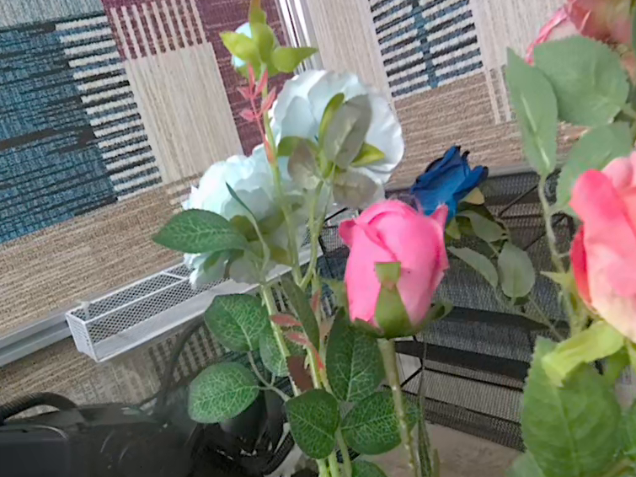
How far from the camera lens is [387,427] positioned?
28.7 centimetres

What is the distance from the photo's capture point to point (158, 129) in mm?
819

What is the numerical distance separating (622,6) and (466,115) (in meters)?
0.51

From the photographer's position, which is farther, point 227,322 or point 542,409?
point 227,322

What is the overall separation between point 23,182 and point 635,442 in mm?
712

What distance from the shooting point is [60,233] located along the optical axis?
2.396 ft

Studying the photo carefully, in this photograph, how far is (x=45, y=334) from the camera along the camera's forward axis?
688 mm

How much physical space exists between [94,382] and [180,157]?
1.048 ft

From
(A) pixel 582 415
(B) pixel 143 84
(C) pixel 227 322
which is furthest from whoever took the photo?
(B) pixel 143 84

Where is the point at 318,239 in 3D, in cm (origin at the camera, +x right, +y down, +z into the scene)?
(0.0, 0.2, 30.5)

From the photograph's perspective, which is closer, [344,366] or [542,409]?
[542,409]

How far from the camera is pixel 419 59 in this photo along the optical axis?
31.80 inches

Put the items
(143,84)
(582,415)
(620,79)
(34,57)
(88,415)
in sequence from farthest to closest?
(143,84)
(34,57)
(88,415)
(620,79)
(582,415)

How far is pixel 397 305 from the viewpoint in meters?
0.25

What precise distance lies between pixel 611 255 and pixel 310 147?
0.16 metres

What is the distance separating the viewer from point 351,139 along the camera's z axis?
31.8 centimetres

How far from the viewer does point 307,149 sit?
306mm

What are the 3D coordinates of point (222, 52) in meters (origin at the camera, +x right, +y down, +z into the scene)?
(-0.143, -0.250, 0.886)

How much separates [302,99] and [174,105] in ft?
1.87

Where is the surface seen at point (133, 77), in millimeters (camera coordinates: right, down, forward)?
(-251, -198, 801)

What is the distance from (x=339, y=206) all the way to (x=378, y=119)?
4.8cm

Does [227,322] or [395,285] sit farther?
[227,322]

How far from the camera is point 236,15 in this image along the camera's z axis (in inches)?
35.52
